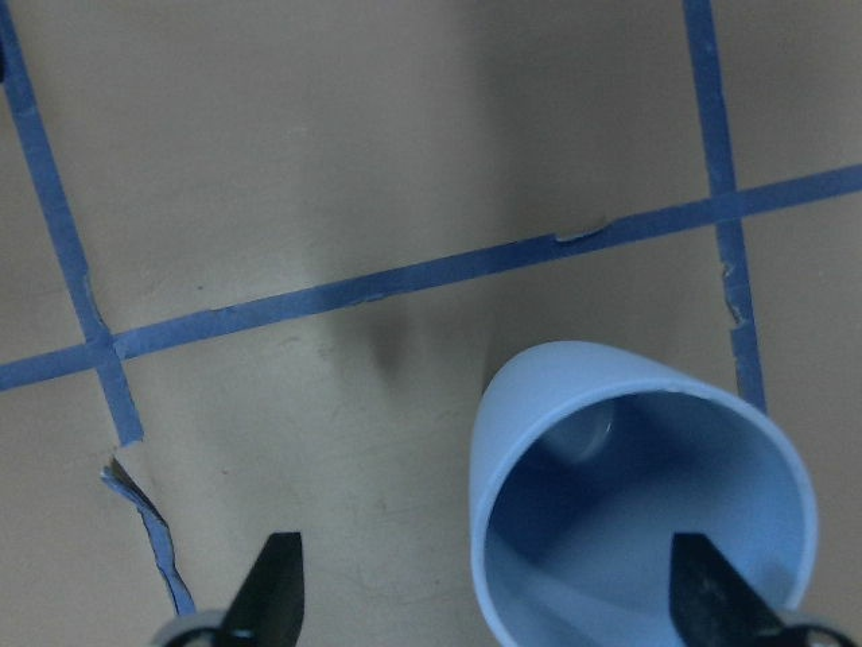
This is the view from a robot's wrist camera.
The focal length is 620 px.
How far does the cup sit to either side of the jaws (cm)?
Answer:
right by 5.2
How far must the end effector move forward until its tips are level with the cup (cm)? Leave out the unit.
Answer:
7.4
